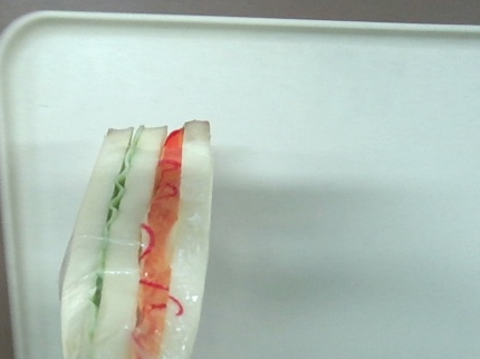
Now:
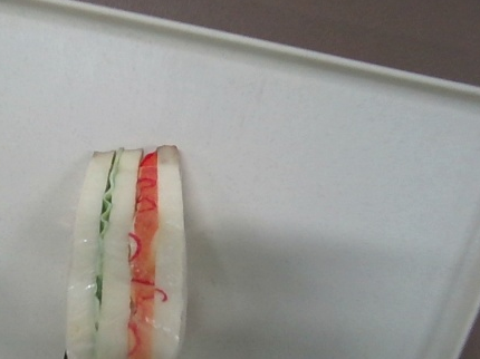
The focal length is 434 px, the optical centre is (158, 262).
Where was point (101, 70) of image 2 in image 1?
[256, 73]
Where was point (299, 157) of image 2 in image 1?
[440, 119]
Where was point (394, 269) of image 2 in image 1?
out of view
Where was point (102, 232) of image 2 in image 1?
moved
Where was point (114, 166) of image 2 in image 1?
moved
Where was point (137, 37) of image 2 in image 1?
[288, 37]
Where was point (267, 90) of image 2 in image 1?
[408, 64]
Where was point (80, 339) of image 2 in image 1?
moved
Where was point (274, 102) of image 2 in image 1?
[414, 73]
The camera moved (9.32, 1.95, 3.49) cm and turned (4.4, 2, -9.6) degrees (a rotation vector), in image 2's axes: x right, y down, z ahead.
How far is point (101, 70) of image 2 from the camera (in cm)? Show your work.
In image 1: (256, 73)
Lens distortion: small
Corrected for the turn = (256, 73) rotated by (-4.4, -2, 9.6) degrees = (264, 129)
Disparity in x = 264 - 101 = 163 px
Pixels from centre = 264 - 158 = 106 px
Depth = (focal length · move right - pixels from centre · move ahead) / disparity = (434 · 9.32 - 106 · 3.49) / 163 = (4044.88 - 369.94) / 163 = 3674.94 / 163 = 22.5 cm
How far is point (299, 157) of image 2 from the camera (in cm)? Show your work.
In image 1: (440, 119)
Lens distortion: small
Corrected for the turn = (440, 119) rotated by (-4.4, -2, 9.6) degrees = (431, 203)
Disparity in x = 431 - 299 = 132 px
Pixels from centre = 431 - 158 = 273 px
Depth = (focal length · move right - pixels from centre · move ahead) / disparity = (434 · 9.32 - 273 · 3.49) / 132 = (4044.88 - 952.77) / 132 = 3092.11 / 132 = 23.4 cm
